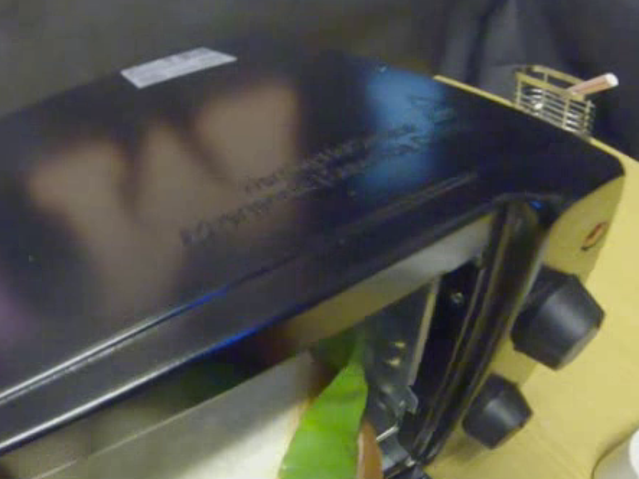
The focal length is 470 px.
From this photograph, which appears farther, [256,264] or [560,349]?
[560,349]

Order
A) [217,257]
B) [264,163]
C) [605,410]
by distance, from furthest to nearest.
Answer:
[605,410], [264,163], [217,257]

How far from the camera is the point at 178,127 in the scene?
13.9 centimetres

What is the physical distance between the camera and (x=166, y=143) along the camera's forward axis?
131 millimetres

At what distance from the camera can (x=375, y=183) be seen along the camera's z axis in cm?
10.4

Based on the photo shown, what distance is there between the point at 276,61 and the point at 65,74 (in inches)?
14.02

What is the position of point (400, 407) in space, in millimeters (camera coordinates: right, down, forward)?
(35, 75, 177)

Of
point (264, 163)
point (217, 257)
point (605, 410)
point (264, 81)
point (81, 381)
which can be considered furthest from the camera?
point (605, 410)

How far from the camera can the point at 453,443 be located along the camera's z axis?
0.661 ft

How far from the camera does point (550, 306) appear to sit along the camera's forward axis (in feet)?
0.431

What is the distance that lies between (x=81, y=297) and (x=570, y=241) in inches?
4.67

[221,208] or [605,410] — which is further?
[605,410]

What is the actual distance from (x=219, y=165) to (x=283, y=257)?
43 mm

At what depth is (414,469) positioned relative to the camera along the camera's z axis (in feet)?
0.639

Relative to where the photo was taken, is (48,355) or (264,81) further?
(264,81)

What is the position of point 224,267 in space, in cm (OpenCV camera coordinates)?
(-1.7, 0.6, 8.5)

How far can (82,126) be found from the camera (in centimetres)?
15.5

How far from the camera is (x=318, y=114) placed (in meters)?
0.137

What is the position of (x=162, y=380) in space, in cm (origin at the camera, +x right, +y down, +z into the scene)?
(-2.4, 2.5, 6.8)

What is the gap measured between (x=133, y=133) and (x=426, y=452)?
7.33 inches

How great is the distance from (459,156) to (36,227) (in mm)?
106

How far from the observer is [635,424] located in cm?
23.1

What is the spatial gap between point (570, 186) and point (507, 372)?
9.2 centimetres
